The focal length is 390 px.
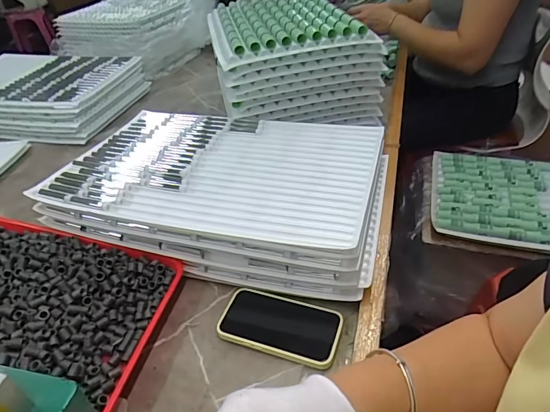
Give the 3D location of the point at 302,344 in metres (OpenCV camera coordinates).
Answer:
(0.042, 0.211, 0.606)

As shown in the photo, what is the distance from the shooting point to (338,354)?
47.9cm

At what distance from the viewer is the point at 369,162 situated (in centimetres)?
61.7

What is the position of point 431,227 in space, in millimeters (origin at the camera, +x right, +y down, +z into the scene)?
(365, 51, 912)

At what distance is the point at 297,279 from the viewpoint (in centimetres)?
51.7

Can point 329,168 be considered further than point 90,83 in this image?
No

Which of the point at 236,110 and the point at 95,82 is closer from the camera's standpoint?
the point at 236,110

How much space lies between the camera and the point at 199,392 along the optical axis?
0.455 meters

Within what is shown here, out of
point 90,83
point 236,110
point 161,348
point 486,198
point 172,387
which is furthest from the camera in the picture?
point 90,83

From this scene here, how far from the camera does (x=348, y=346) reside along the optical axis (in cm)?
48.1

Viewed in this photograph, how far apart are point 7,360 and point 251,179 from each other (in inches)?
14.76

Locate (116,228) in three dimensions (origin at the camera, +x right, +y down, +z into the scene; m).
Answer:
(-0.231, 0.033, 0.575)

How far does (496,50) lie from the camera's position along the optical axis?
946 mm

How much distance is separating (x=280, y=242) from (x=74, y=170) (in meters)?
0.382

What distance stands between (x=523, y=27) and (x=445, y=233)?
22.05 inches

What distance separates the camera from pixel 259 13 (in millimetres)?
906

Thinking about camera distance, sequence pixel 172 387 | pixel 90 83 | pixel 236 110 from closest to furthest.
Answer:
pixel 172 387 → pixel 236 110 → pixel 90 83

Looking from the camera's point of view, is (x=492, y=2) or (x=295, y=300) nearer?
(x=295, y=300)

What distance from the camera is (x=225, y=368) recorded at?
0.480 metres

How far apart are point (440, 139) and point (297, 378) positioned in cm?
92.1

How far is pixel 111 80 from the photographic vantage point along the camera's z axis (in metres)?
1.056

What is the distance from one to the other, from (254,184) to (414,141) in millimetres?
702

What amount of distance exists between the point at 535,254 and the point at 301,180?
56.5cm
